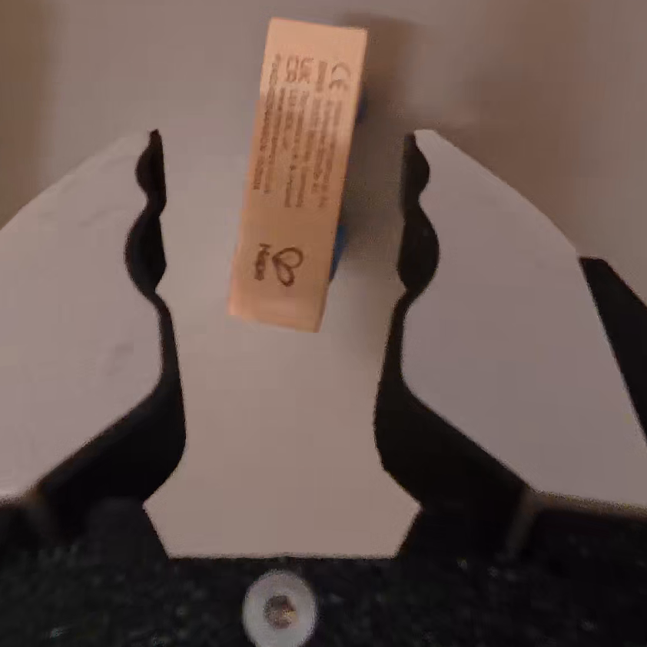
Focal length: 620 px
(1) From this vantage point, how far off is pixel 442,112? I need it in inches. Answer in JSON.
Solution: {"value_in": 10.0}
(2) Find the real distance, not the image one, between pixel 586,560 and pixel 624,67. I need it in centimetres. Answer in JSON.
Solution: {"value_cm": 24.0}
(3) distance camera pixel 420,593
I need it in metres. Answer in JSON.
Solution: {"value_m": 0.057}
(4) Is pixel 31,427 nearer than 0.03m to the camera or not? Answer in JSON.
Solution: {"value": false}
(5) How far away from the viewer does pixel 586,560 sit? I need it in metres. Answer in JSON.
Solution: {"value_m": 0.064}
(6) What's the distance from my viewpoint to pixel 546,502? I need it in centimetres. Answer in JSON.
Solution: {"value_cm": 6.8}
